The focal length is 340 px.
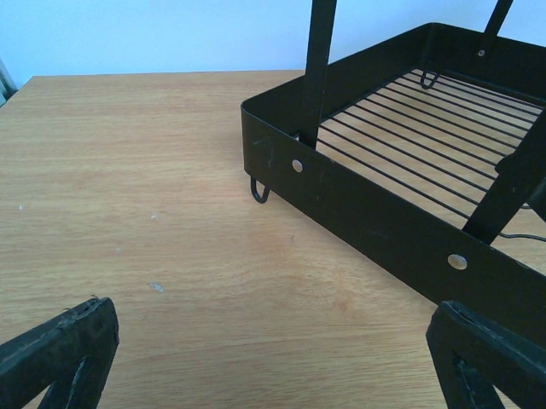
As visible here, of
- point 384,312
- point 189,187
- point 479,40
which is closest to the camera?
point 384,312

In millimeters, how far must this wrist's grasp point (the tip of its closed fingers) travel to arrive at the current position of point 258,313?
102

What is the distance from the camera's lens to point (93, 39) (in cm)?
39.1

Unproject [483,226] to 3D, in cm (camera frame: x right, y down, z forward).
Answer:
(9.2, 1.1, 14.3)

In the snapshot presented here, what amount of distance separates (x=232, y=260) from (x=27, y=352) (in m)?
0.157

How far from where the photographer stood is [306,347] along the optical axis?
0.178 m

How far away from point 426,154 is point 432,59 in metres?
0.156

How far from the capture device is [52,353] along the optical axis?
0.069m

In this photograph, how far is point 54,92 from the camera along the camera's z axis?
0.385 m

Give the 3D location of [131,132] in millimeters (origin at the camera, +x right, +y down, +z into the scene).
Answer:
(-136, -68, 326)

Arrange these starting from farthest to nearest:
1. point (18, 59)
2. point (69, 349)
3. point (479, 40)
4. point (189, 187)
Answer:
point (18, 59) > point (479, 40) > point (189, 187) > point (69, 349)

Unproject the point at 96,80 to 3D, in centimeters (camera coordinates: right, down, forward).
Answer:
(-21.4, -15.0, 40.8)

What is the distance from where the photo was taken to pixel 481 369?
7.2 cm

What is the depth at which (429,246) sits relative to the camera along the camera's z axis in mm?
161

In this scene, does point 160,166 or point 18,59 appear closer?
point 160,166

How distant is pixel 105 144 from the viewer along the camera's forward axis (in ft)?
1.022

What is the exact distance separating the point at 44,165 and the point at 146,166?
8.9 cm

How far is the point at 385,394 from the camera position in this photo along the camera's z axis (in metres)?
0.162

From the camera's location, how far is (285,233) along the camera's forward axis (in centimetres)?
23.4

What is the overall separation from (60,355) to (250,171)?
17.6 cm

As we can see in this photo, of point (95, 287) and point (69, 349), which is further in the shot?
point (95, 287)

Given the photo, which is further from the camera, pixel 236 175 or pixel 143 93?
pixel 143 93

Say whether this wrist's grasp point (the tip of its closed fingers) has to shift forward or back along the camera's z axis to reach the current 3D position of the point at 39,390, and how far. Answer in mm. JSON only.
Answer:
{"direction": "back", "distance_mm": 30}

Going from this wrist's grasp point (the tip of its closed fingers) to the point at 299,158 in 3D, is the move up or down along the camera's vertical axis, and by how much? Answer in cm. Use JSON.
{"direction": "up", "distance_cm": 5.9}

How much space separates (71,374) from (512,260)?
15.7 centimetres

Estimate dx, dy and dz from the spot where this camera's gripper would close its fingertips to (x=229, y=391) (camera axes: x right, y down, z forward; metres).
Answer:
(-0.020, 0.059, 0.067)

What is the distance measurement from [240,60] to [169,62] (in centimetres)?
8.9
